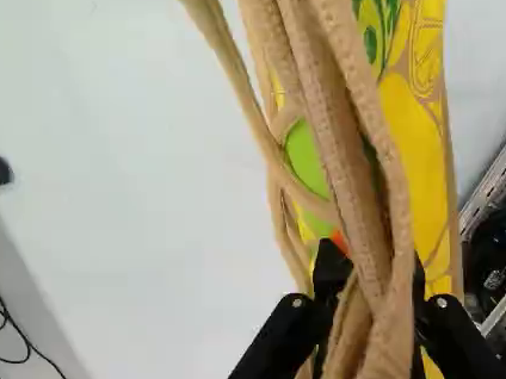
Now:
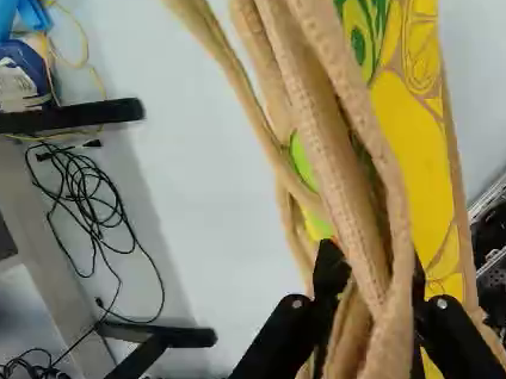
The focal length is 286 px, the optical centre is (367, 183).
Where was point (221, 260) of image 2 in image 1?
[148, 350]
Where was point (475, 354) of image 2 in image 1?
on the gripper
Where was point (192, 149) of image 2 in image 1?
[82, 211]
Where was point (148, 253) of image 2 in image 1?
[49, 358]
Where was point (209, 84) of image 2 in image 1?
[92, 122]
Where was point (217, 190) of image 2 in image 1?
[126, 259]
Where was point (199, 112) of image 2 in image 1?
[84, 161]
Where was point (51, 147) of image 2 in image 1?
out of view
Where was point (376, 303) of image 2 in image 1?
moved
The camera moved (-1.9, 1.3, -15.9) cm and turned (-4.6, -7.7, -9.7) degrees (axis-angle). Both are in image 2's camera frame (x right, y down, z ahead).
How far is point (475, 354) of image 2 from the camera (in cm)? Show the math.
Match in image 1: it moves with the camera, so can't triangulate
Depth by eye ≈ 10.2 cm
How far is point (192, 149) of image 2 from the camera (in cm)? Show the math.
Match in image 1: (82, 211)
Lens distortion: too large to triangulate
Depth by eye ≈ 89.8 cm
